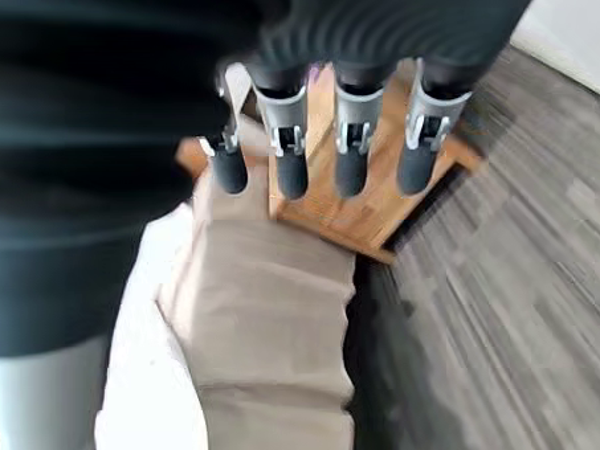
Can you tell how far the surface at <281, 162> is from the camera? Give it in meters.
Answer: 0.173 meters
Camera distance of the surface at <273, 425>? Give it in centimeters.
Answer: 64.8 centimeters
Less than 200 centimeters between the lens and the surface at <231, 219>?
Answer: yep
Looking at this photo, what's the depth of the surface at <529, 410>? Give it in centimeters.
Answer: 68.9 centimeters
